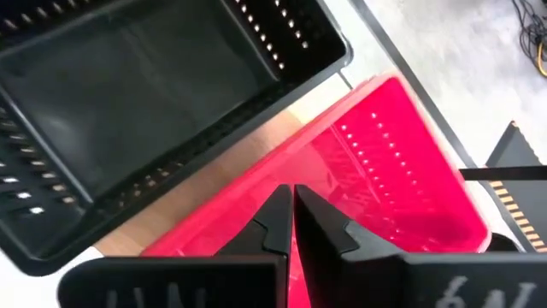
Q1. From this vantage point, how far off is pixel (238, 62)?
(A) 36 cm
(B) 18 cm
(C) 9 cm
(D) 5 cm
A1. B

Q2. Report the depth value at pixel (139, 86).
(A) 12 cm
(B) 17 cm
(C) 24 cm
(D) 8 cm
A2. B

Q3. Give me the range from the camera to pixel (476, 121).
(A) 309 cm
(B) 595 cm
(C) 83 cm
(D) 160 cm
A3. D

